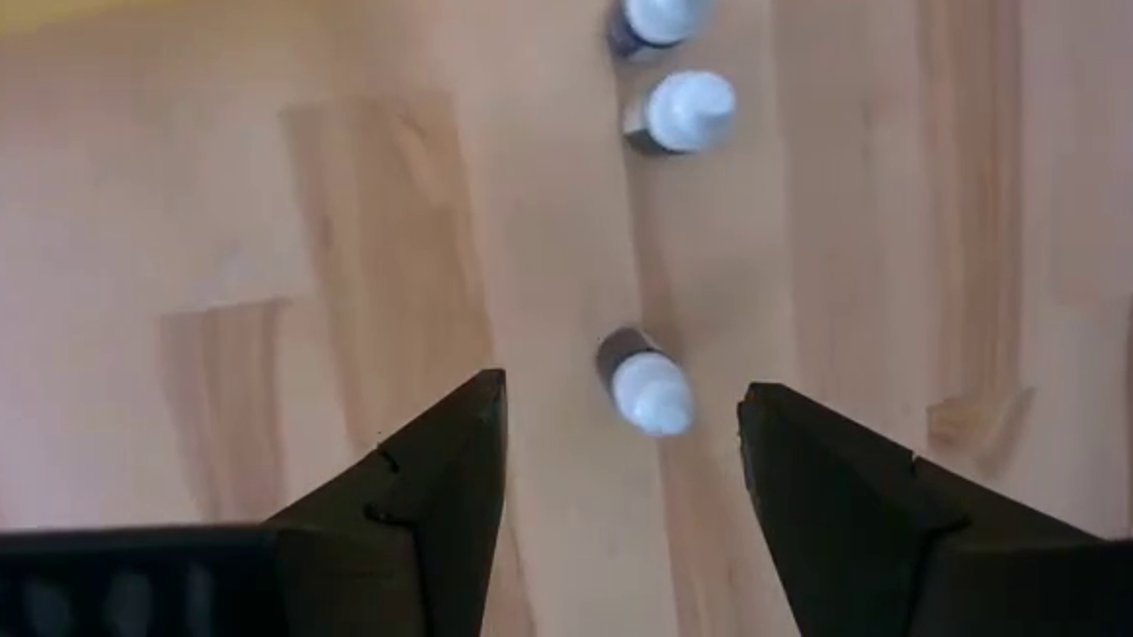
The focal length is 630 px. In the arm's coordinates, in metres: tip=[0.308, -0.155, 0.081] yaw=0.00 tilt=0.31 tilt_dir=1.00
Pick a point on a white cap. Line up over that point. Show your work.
White cap: pixel (653, 395)
Going straight down, the gripper lands at: (565, 337)
Offset right in the image: about 0.016 m
Offset up in the image: about -0.009 m
Image right, in the arm's axes = (cos(yaw), sin(yaw)) = (cos(0.00), sin(0.00)) = (1.000, 0.000)
Image up, in the arm's axes = (-sin(yaw), cos(yaw)) = (0.000, 1.000)
Move = offset right * image right + offset up * image up = 0.016 * (1.000, 0.000) + (-0.009) * (0.000, 1.000) = (0.016, -0.009) m
New position = tip + move = (0.308, -0.155) + (0.016, -0.009) = (0.324, -0.164) m
Length of the move = sqrt(0.016^2 + (-0.009)^2) = 0.018 m
Already lined up (within 0.02 m)? 0.018 < 0.02, so yes
